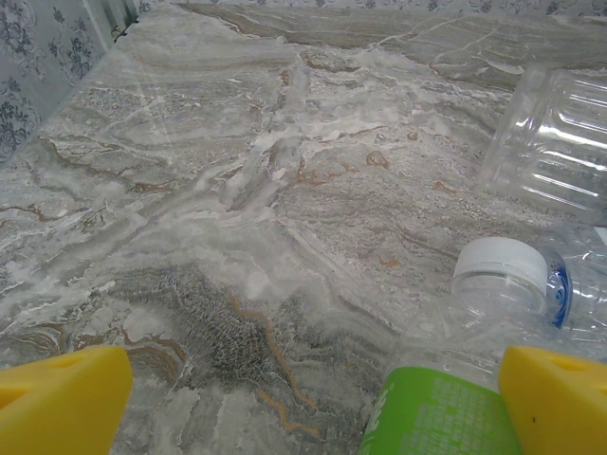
Where in the image can you see a green-labelled bottle?
<446, 423>
what's the real distance pixel <387, 283> to pixel <9, 251>
I need it in cm.
The 3D distance between pixel <387, 283> and pixel <9, 251> comes to 19.6 cm.
Estimate the camera's range to pixel <173, 303>. I need it in cm.
The camera sees pixel <173, 303> at a depth of 17.3 cm.
